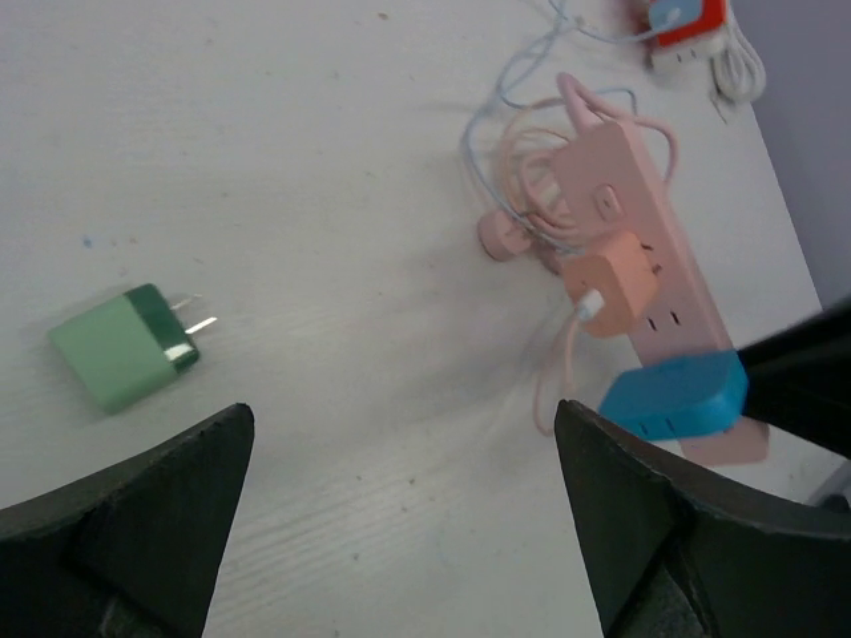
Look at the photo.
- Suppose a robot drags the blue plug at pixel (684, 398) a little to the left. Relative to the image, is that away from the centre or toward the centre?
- Toward the centre.
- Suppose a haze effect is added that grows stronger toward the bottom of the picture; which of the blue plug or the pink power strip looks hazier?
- The blue plug.
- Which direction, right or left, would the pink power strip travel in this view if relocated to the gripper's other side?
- Left.
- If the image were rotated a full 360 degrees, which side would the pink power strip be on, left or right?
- Right.
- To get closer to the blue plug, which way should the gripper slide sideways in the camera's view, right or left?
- Right.
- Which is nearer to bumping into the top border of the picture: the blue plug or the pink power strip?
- The pink power strip.
